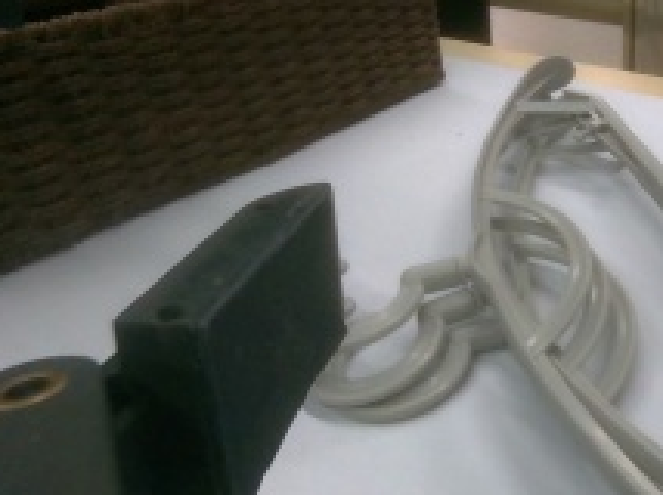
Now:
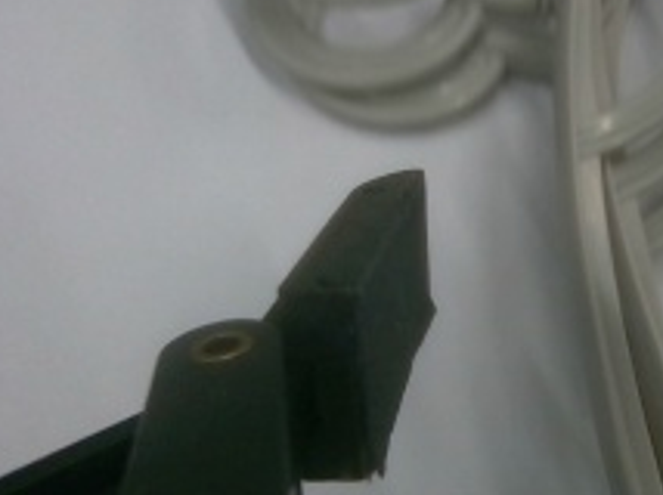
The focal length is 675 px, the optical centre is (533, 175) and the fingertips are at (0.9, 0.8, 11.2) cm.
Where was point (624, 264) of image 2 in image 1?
[588, 402]
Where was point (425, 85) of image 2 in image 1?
[420, 382]
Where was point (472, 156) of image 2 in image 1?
[473, 409]
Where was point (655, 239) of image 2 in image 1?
[605, 392]
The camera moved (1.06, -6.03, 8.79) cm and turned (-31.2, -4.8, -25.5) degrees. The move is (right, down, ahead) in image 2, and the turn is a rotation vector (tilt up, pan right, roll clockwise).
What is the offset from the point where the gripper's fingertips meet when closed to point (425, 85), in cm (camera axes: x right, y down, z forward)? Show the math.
In image 1: (420, 382)
Lens distortion: small
With the camera's turn undone = (420, 382) rotated by (31.2, 4.8, 25.5) degrees = (482, -40)
Parallax in y = -40 - 85 = -125 px
Pixels from centre = -40 - 175 = -215 px
Depth = (focal length * move down - pixels from centre * move ahead) / parallax = (675 * (-6.03) - (-215) * 8.79) / (-125) = (-4070.25 - (-1889.85)) / (-125) = -2180.4 / (-125) = 17.4 cm
Right of the camera = (x - centre x) * depth / focal length = (425 - 533) * 17.4 / 675 = -2.8 cm
Down from the camera = (y - centre y) * depth / focal length = (85 - 175) * 17.4 / 675 = -2.3 cm
Offset = (right, down, depth) - fingertips = (-2.8, -2.3, 17.4) - (0.9, 0.8, 11.2) = (-3.7, -3.1, 6.2) cm
Between the fingers? no
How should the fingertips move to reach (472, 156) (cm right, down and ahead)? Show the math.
In image 1: (473, 409)
Lens distortion: small
With the camera's turn undone = (473, 409) rotated by (31.2, 4.8, 25.5) degrees = (519, 7)
Parallax in y = 7 - 156 = -149 px
Pixels from centre = 7 - 175 = -168 px
Depth = (focal length * move down - pixels from centre * move ahead) / parallax = (675 * (-6.03) - (-168) * 8.79) / (-149) = (-4070.25 - (-1476.72)) / (-149) = -2593.53 / (-149) = 17.4 cm
Right of the camera = (x - centre x) * depth / focal length = (472 - 533) * 17.4 / 675 = -1.6 cm
Down from the camera = (y - centre y) * depth / focal length = (156 - 175) * 17.4 / 675 = -0.5 cm
Offset = (right, down, depth) - fingertips = (-1.6, -0.5, 17.4) - (0.9, 0.8, 11.2) = (-2.5, -1.3, 6.2) cm
Between the fingers? no
